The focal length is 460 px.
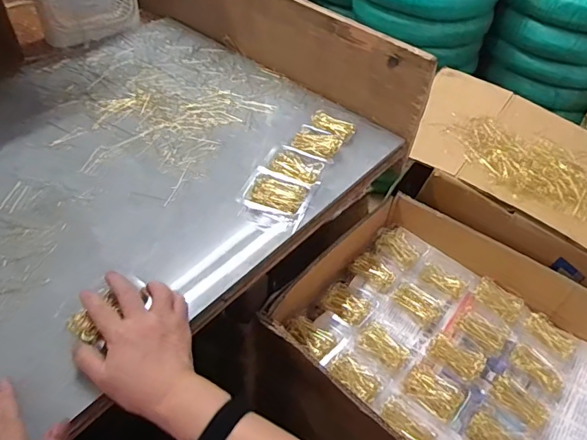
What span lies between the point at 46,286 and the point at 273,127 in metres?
0.420

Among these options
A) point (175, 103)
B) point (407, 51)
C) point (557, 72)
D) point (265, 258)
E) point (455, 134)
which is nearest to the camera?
point (265, 258)

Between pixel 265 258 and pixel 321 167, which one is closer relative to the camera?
pixel 265 258

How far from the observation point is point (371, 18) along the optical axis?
1.420 metres

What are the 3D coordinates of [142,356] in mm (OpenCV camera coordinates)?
(-142, 129, 435)

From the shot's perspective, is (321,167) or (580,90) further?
(580,90)

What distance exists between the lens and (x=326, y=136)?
732 millimetres

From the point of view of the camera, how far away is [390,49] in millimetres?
703

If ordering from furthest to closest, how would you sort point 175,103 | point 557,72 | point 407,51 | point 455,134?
point 557,72
point 455,134
point 175,103
point 407,51

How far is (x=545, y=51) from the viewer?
1382 mm

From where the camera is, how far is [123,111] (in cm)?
77.1

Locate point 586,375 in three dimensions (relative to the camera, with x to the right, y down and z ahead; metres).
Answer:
(0.415, 0.221, 0.652)

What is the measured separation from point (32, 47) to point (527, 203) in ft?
3.205

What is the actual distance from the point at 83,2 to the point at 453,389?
98.5 cm

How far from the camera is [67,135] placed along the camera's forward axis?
724mm

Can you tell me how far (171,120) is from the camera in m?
0.769

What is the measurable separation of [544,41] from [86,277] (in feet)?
4.666

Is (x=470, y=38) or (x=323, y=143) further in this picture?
(x=470, y=38)

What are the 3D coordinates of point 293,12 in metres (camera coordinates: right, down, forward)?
(0.001, -0.362, 0.804)

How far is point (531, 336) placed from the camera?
0.680 metres

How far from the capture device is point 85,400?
44.5cm

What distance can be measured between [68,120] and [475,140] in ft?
2.462

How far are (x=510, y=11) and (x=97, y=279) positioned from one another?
1419mm
